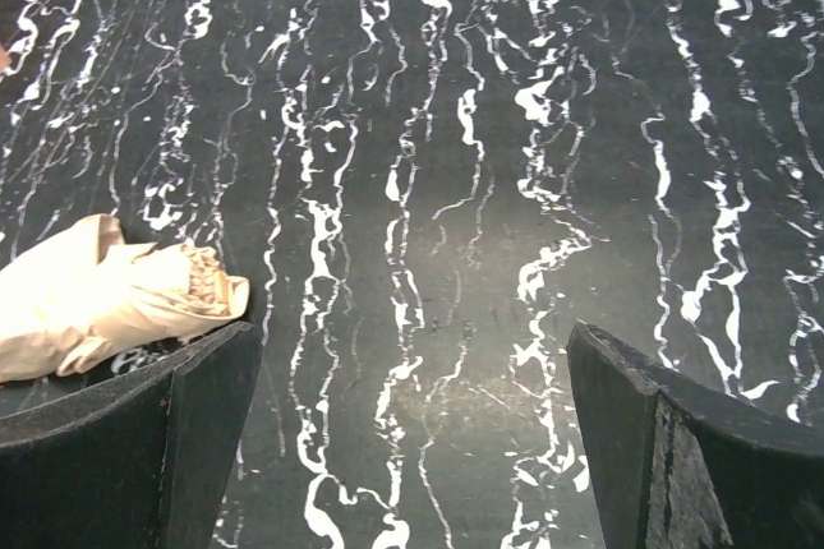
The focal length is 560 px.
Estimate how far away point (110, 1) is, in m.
0.521
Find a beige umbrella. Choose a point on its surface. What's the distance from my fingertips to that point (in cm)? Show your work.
Where the fingertips would meet: at (409, 335), depth: about 14.9 cm
Beige umbrella: at (93, 295), depth: about 34.1 cm
Ahead = object depth - fingertip depth = 34.1 - 14.9 = 19.2 cm
Right of the fingertips: about -20.6 cm
Down from the fingertips: about -0.2 cm
Distance = sqrt(ahead^2 + right^2 + down^2) = sqrt(19.2^2 + (-20.6)^2 + (-0.2)^2) = 28.2 cm
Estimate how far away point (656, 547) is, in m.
0.092
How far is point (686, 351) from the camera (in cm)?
35.5
